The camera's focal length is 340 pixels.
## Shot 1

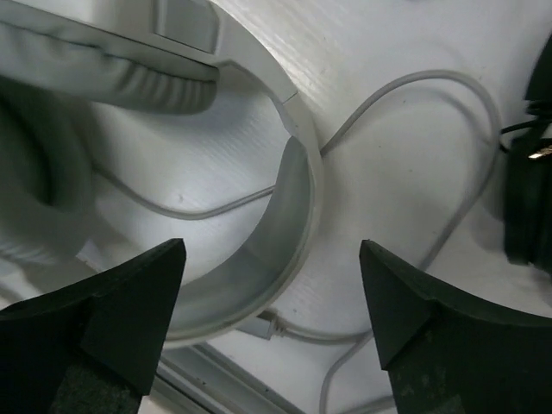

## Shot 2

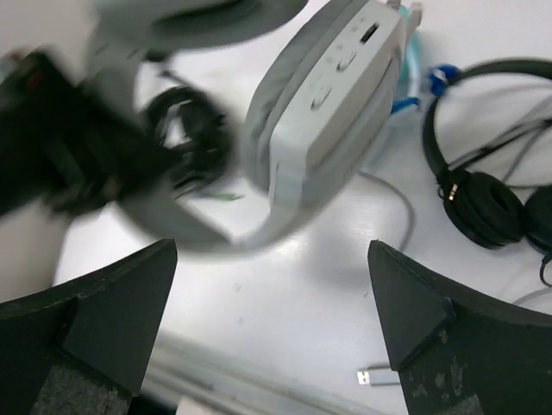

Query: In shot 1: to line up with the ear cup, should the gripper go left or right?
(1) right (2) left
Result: (2)
